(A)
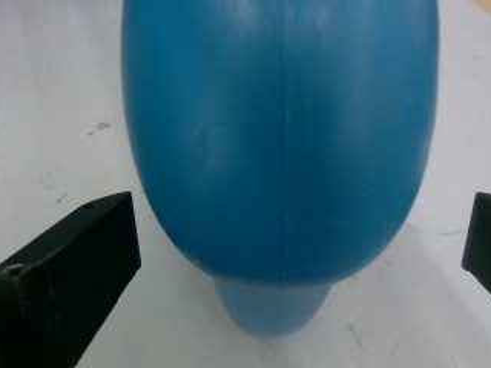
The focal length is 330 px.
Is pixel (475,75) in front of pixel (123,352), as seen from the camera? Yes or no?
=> no
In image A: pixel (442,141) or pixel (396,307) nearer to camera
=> pixel (396,307)
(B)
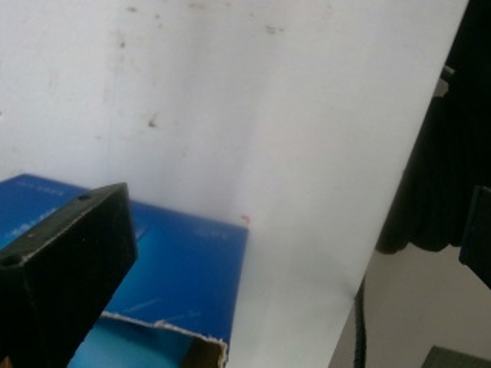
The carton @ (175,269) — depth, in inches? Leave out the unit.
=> 10.4
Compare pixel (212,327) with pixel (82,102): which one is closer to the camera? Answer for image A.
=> pixel (212,327)
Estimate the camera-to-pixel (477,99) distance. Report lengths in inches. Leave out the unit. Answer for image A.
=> 9.4
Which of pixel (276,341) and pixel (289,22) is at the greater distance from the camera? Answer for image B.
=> pixel (276,341)
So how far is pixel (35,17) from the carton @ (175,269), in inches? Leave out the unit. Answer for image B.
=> 10.3
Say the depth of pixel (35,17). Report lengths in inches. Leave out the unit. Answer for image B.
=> 12.2
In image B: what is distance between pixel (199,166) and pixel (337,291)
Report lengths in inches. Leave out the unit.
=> 8.3
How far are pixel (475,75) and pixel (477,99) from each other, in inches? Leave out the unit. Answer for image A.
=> 1.0
